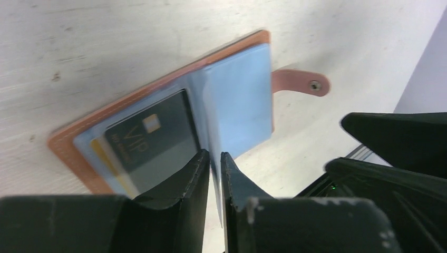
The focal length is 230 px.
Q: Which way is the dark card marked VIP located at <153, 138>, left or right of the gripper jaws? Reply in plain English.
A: Going by the photo, left.
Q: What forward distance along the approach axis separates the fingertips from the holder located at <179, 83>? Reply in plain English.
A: About 1.3 inches along the axis.
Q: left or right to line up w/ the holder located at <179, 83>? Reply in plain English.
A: Left for the holder located at <179, 83>.
